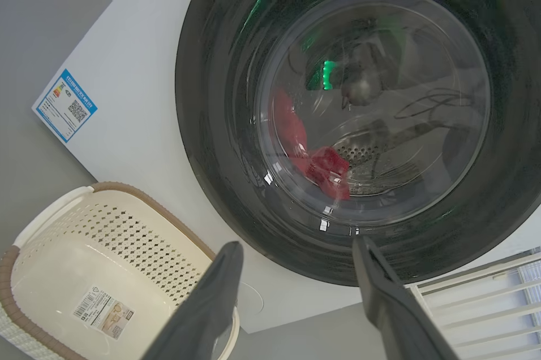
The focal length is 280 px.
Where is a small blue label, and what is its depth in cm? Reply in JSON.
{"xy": [65, 109], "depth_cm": 39.1}
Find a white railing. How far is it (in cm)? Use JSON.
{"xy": [476, 303], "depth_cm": 141.3}
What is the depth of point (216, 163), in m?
0.364
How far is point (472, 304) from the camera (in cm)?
142.1
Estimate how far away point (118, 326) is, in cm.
39.9
